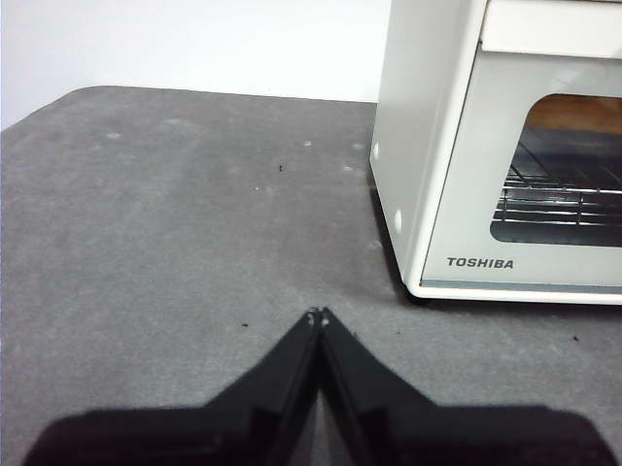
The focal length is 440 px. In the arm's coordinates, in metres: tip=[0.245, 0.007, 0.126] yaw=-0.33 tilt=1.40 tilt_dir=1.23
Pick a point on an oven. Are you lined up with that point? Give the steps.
Oven: at (505, 156)
Spot straight below the gripper: below the picture
Gap right in the picture ≈ 0.096 m
Gap up in the picture ≈ 0.127 m
Picture right, in the arm's axes = (cos(yaw), sin(yaw)) = (cos(-0.33), sin(-0.33)) = (0.946, -0.324)
Picture up, in the arm's axes = (-sin(yaw), cos(yaw)) = (0.324, 0.946)
Move = gap right · picture right + gap up · picture up = 0.096 · (0.946, -0.324) + 0.127 · (0.324, 0.946) = (0.132, 0.089) m
Goal = tip + move = (0.245, 0.007) + (0.132, 0.089) = (0.377, 0.096) m
Length of the move = √(0.132² + 0.089²) = 0.159 m
Lined up (within 0.02 m)? 0.159 ≥ 0.02, so no
